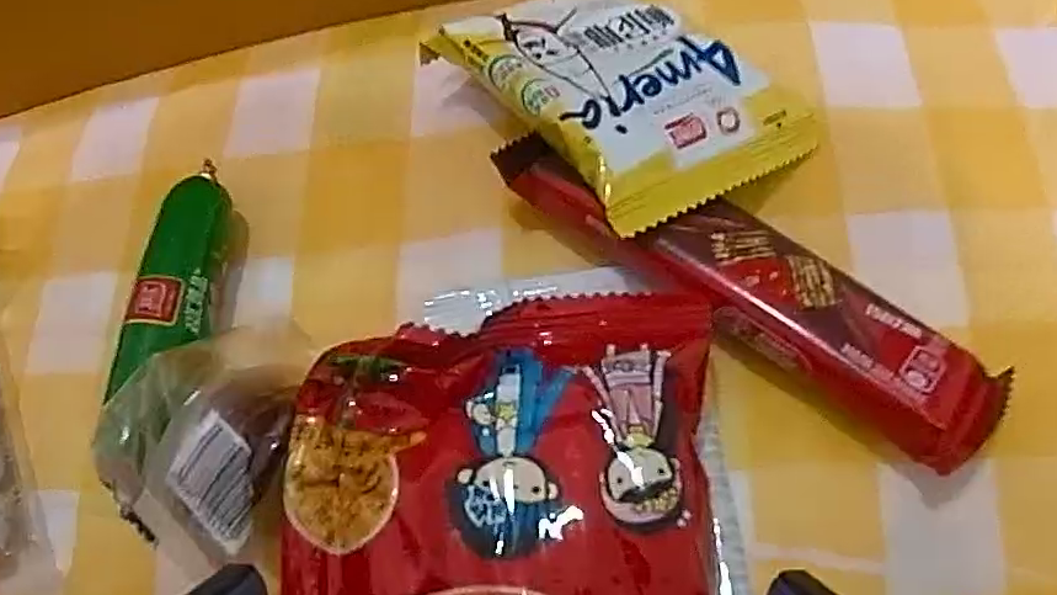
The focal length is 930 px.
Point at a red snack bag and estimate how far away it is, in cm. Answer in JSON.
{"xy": [495, 547], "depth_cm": 13.9}
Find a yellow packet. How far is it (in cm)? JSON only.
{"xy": [658, 113], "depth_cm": 20.6}
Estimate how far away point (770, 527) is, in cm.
19.0
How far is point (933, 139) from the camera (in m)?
0.22
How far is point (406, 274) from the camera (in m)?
0.23
